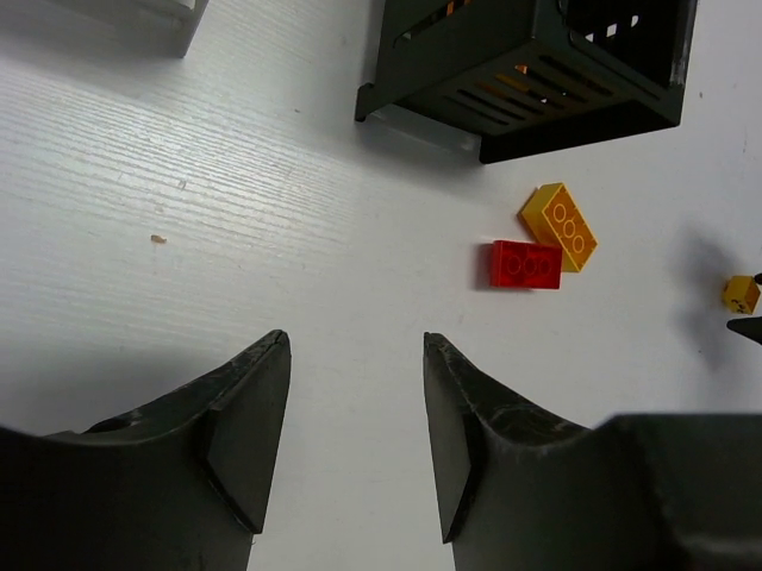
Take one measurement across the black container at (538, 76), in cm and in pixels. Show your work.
Physical span ≈ 14.8 cm
Edges: (376, 81), (685, 81)
Span in the image = 685 − 376 = 309 px
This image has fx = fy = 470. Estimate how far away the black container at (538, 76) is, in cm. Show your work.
Depth = focal length × physical span ÷ span in the image = 470 × 14.8 ÷ 309 = 22.5 cm
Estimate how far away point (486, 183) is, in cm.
33.1
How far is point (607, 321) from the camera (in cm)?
41.7
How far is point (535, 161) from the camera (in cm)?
35.5
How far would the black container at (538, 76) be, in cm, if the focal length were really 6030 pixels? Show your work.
Depth = focal length × physical span ÷ span in the image = 6030 × 14.8 ÷ 309 = 288.8 cm
